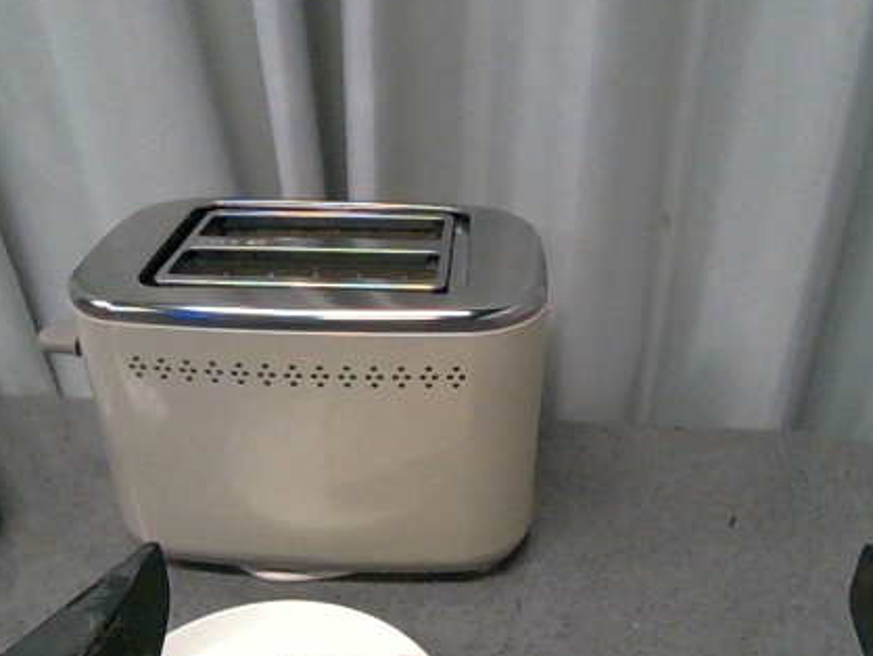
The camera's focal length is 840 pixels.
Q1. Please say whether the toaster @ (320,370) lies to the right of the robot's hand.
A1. no

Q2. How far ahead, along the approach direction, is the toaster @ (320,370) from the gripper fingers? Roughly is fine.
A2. approximately 28 cm

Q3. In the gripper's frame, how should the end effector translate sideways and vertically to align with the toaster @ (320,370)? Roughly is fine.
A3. left: 6 cm / down: 13 cm

